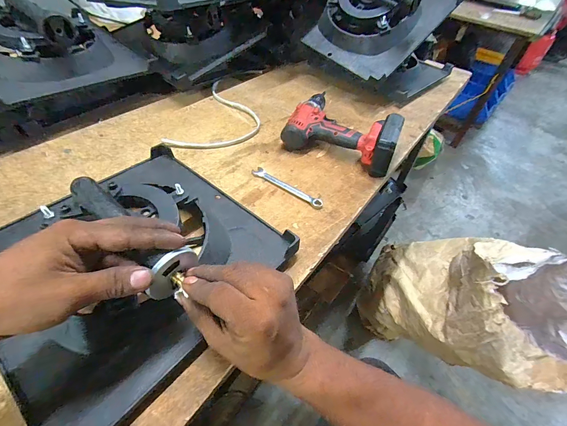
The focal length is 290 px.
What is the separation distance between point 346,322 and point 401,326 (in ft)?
0.916

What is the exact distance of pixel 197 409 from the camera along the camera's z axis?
10.47 inches

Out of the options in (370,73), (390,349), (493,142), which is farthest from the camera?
(493,142)

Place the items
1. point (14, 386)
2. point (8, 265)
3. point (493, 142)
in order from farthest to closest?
point (493, 142)
point (14, 386)
point (8, 265)

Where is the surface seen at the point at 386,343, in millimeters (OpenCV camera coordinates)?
(403, 507, 1133)

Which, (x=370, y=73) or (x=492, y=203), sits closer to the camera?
(x=370, y=73)

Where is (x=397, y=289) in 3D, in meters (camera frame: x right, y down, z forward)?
(0.381, 0.255, 0.975)

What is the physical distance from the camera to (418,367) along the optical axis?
3.595 feet

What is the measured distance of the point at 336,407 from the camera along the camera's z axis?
25.8cm

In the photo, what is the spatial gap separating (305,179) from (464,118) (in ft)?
6.461

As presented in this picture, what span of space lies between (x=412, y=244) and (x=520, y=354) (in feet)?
1.535

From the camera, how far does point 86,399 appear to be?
0.836 ft

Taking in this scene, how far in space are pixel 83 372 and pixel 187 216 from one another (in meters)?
0.217

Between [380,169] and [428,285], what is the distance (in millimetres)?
587

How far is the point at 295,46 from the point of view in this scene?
0.777 m

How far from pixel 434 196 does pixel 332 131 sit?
1.512 meters

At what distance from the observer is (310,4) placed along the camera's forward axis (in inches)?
30.08

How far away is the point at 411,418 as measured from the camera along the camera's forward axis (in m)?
0.256

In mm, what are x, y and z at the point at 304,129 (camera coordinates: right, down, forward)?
(38, -150, 523)

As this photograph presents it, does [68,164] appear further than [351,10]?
No

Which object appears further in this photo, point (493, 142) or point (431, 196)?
point (493, 142)

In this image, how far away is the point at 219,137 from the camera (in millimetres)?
563

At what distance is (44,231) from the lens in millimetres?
207
